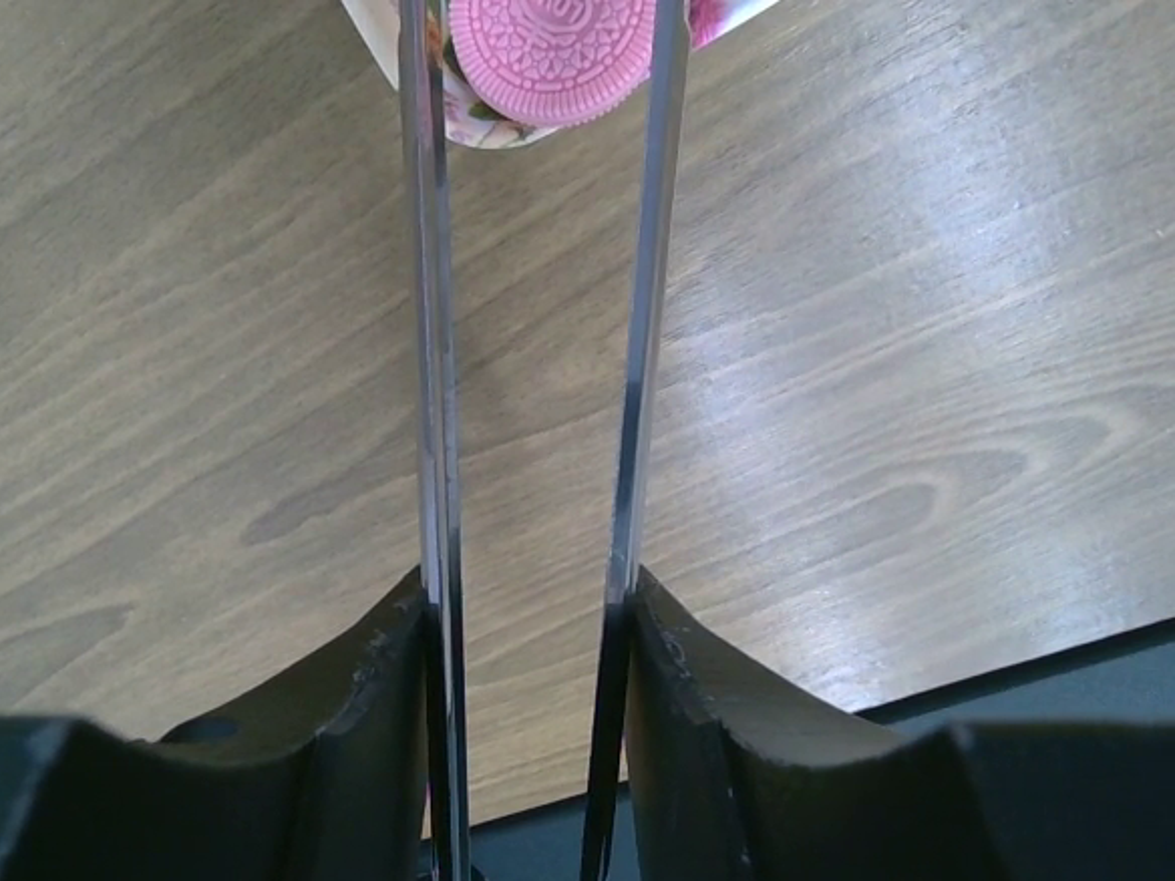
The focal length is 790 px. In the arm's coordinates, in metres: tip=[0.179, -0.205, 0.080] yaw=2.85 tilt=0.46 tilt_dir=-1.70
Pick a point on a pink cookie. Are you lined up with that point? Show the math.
Pink cookie: at (552, 61)
Going straight down, the gripper lands at: (552, 442)
Error right in the picture ≈ 0.002 m
Error up in the picture ≈ 0.091 m
Picture right, in the arm's axes = (cos(yaw), sin(yaw)) = (cos(2.85), sin(2.85)) = (-0.958, 0.287)
Picture up, in the arm's axes = (-sin(yaw), cos(yaw)) = (-0.287, -0.958)
Move = error right × picture right + error up × picture up = 0.002 × (-0.958, 0.287) + 0.091 × (-0.287, -0.958) = (-0.028, -0.087) m
Target = tip + move = (0.179, -0.205) + (-0.028, -0.087) = (0.151, -0.292) m
Distance to move = √((-0.028)² + (-0.087)²) = 0.091 m
Lined up (within 0.02 m)? 0.091 ≥ 0.02, so no
